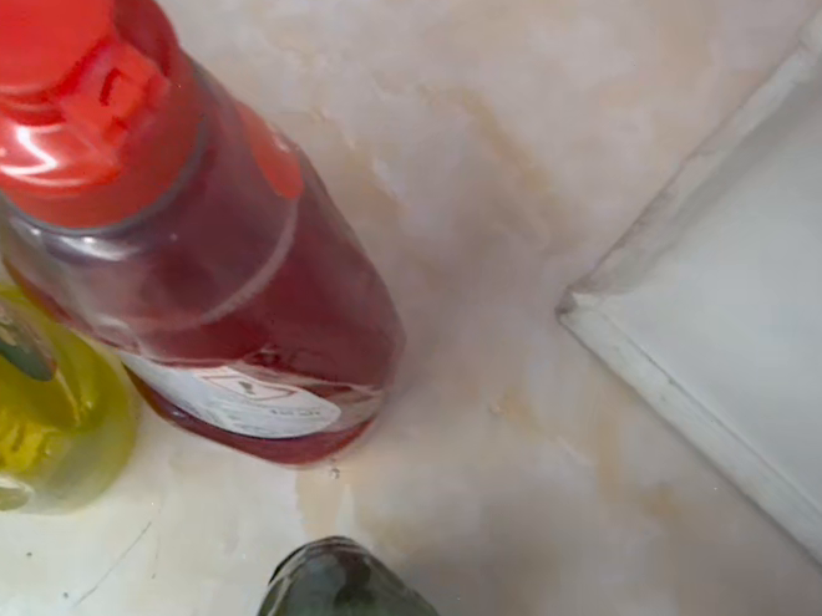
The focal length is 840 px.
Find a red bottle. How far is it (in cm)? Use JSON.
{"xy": [171, 228], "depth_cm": 11.8}
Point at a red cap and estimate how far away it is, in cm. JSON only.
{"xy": [71, 98], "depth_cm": 9.3}
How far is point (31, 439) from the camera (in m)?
0.203
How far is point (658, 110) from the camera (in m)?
0.320
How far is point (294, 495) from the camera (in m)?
0.280
